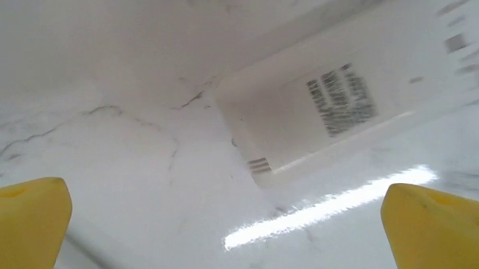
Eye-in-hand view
**Question:** If I want the fingers aimed exactly at the remote control at pixel (320, 102), how do I shift them without going forward?
**Answer:** Right 3.7 cm, up 1.1 cm.

**Question:** Would the hand remain short of the remote control at pixel (320, 102) following a 2.8 cm forward move along its axis? Return a boolean.
**Answer:** True

